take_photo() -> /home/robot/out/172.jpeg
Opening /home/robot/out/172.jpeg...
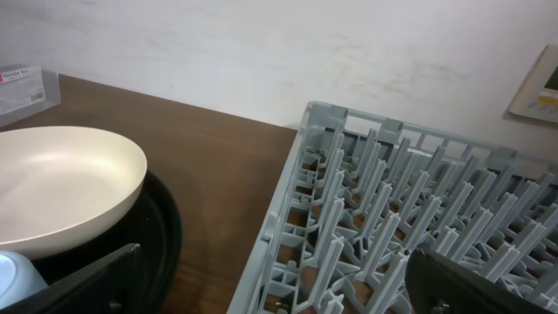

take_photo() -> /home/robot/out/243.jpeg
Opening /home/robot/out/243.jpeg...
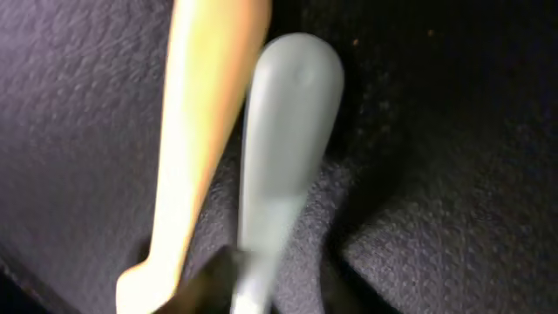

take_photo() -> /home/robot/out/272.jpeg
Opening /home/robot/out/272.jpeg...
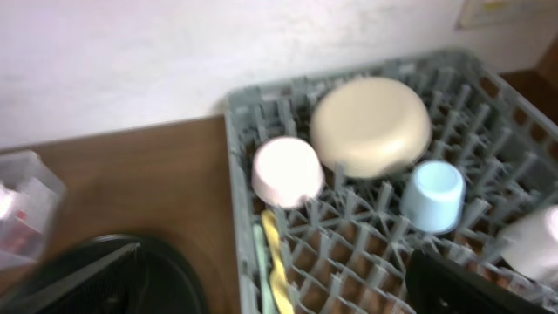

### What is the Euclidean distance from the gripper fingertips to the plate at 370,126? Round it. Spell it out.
Thirty-nine centimetres.

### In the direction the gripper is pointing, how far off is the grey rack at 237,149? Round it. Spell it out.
Thirty-seven centimetres.

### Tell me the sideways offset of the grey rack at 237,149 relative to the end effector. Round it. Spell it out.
Left: seven centimetres.

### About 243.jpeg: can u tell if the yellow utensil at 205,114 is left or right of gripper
Left.

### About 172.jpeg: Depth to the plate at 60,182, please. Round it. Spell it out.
Thirty-five centimetres.

